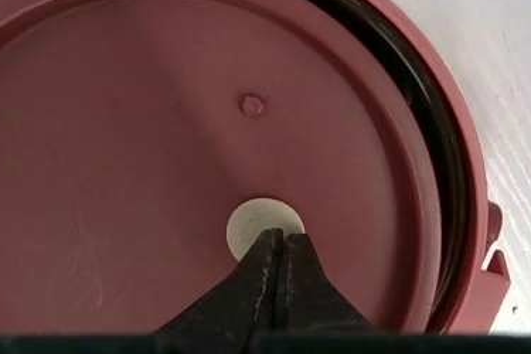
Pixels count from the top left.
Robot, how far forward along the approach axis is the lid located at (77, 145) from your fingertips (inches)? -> 0.7 in
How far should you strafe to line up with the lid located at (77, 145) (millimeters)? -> Left: 55 mm
